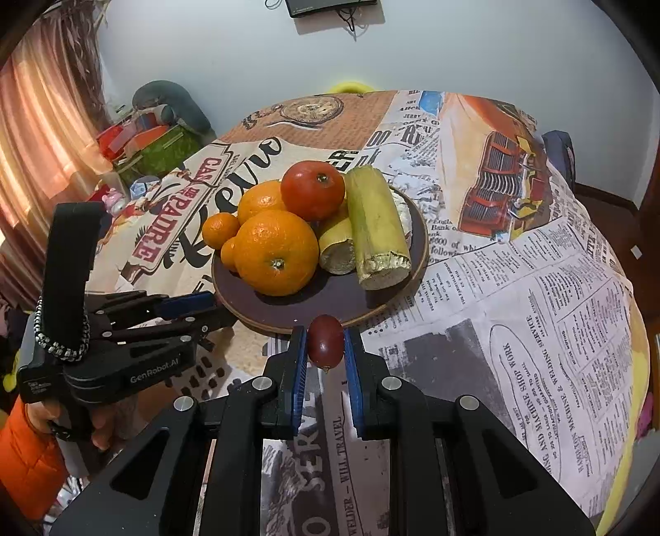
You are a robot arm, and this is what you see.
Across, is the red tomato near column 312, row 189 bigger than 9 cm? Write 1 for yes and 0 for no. 0
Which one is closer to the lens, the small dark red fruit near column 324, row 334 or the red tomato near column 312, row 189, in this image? Pretty sure it's the small dark red fruit.
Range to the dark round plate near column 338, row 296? Looks like 19.1 cm.
